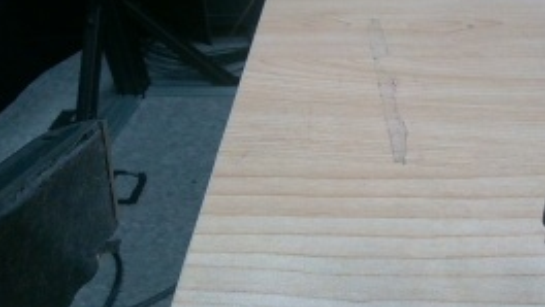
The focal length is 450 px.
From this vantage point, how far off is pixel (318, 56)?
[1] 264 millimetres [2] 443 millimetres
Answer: 1
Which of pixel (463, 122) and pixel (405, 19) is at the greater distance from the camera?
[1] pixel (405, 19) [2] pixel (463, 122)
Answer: 1
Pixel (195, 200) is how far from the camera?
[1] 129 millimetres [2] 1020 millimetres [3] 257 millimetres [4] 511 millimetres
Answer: 2
